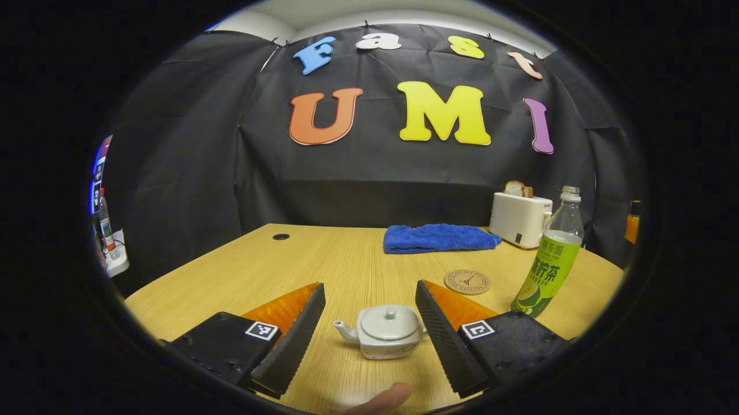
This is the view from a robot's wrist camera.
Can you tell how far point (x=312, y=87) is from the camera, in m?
I'd estimate 0.62 meters.

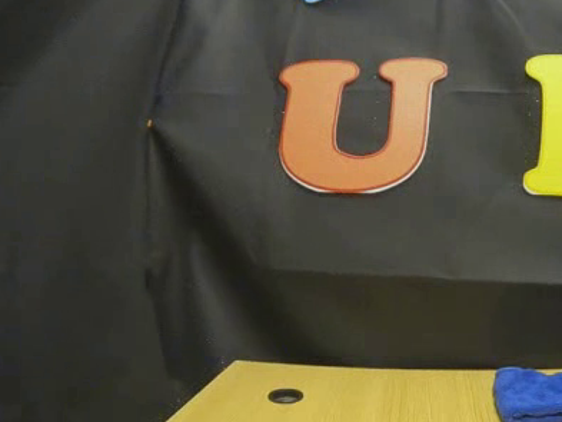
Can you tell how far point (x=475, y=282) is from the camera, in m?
I'd estimate 0.69 meters.

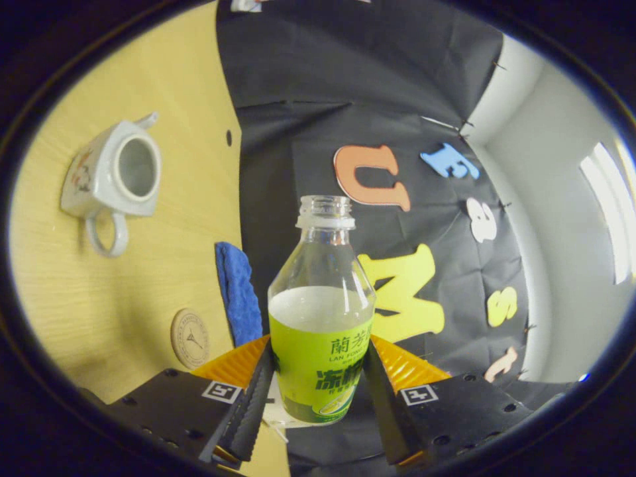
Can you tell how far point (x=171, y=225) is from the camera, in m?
I'd estimate 0.26 meters.

